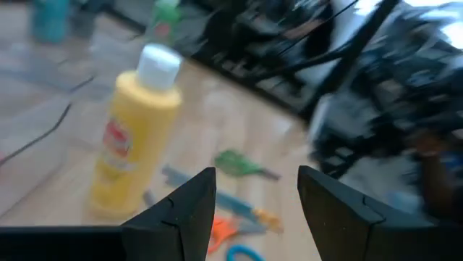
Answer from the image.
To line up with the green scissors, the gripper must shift left.
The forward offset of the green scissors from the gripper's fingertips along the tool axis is 259 mm.
